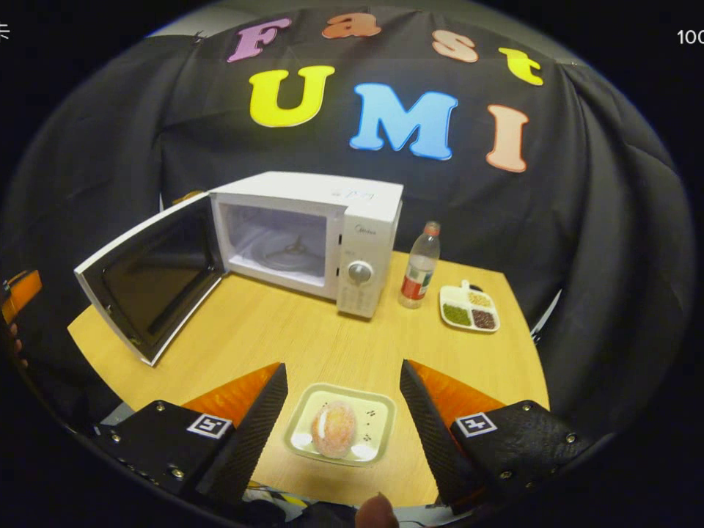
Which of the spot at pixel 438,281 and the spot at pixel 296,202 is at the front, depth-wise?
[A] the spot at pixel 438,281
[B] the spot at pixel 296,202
B
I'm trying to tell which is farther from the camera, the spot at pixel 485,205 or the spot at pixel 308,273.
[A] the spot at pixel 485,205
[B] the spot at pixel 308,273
A
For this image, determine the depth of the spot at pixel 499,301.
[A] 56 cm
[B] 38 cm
A
